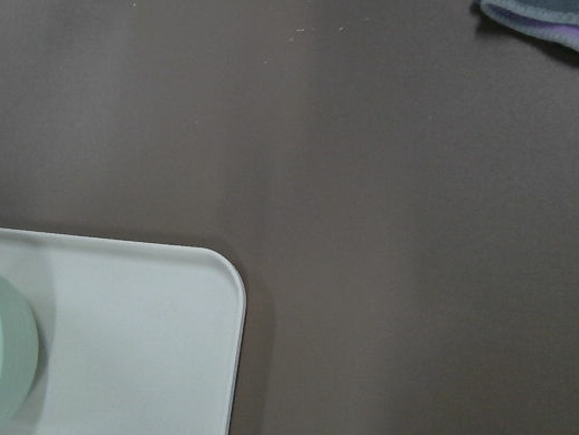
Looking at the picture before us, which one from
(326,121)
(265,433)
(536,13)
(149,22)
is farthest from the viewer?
(149,22)

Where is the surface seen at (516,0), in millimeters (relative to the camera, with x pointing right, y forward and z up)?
(121, 280, 116)

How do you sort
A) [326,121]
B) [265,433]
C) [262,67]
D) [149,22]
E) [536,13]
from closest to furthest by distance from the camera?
[536,13], [265,433], [326,121], [262,67], [149,22]

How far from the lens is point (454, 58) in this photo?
0.983ft

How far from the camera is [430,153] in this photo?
0.295 m

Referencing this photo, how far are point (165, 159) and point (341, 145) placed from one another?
127 millimetres

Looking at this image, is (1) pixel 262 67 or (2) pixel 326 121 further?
(1) pixel 262 67

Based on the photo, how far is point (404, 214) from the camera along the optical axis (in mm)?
294

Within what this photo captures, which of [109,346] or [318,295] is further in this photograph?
[109,346]

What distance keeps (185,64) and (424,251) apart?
0.701ft

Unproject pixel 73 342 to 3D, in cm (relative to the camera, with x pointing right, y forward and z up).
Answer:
(-15.3, 35.9, -8.9)

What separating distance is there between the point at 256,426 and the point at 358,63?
0.228m

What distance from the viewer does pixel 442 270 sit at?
0.281 m

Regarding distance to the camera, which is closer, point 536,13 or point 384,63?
point 536,13

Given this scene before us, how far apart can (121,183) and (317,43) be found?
17.0cm

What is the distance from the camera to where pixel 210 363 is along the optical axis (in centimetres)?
31.8

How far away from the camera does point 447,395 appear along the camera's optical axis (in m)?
0.269

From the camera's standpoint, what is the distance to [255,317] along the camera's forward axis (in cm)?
31.5

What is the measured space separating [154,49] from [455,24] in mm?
213

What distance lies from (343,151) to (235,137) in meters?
0.076

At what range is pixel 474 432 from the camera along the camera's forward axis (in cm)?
26.2

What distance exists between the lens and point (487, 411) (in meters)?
0.262

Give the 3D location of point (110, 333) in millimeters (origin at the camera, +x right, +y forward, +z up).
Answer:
(-124, 349, -80)
